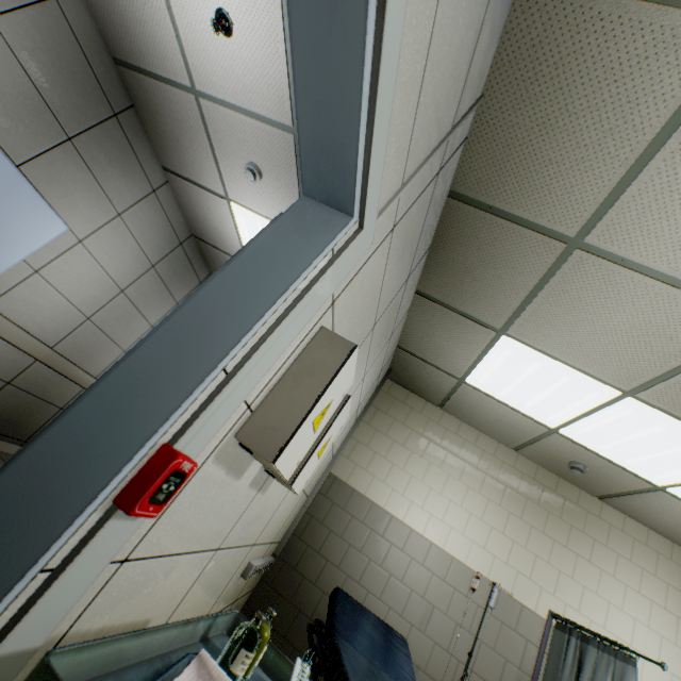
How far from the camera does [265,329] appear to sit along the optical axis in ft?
3.04

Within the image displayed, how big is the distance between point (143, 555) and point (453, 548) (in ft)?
12.0

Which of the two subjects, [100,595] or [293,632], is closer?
[100,595]

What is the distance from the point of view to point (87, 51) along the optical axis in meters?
2.82

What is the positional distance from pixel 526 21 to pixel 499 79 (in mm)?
213

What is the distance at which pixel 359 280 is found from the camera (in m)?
1.44

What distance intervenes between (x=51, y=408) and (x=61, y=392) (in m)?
0.22

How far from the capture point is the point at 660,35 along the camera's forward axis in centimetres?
126

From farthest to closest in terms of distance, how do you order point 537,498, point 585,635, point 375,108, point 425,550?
point 537,498 > point 425,550 > point 585,635 > point 375,108

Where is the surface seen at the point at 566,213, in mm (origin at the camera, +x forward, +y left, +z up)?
(1887, -1253, 705)

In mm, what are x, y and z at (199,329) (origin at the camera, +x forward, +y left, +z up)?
(864, 358, 28)

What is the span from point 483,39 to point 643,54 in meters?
0.62

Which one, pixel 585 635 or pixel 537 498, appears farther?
pixel 537 498

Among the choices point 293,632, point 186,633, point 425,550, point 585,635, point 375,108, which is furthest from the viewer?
point 425,550

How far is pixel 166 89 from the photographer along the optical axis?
2.90 metres

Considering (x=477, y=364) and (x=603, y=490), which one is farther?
(x=603, y=490)

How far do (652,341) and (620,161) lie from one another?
1217 millimetres

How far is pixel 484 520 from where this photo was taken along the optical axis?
384cm

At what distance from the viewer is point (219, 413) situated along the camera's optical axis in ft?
2.92

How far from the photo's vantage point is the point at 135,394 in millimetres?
774

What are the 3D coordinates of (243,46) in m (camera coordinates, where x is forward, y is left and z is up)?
(2.21, 0.63, 1.91)

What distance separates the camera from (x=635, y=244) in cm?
181

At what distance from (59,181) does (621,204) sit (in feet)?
14.0
